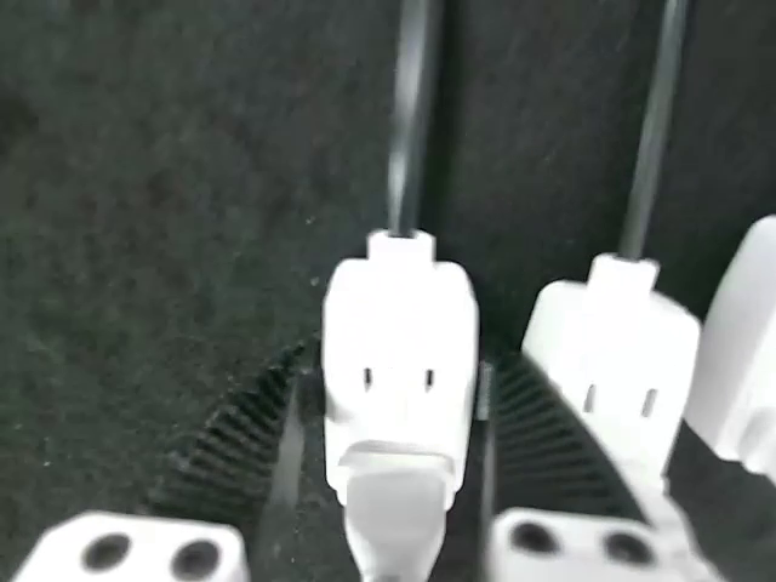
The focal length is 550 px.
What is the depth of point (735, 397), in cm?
10.1
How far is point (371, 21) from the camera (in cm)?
9.6
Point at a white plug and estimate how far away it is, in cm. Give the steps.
Location: (612, 342)
Edges: (575, 411), (690, 315)
Apparent size = √((690 − 575)² + (411 − 315)²) = 150 px
True size ≈ 2.7 cm
Distance from the camera = focal length × true size ÷ apparent size = 550 × 2.7 ÷ 150 = 9.9 cm
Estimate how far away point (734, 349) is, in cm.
10.4
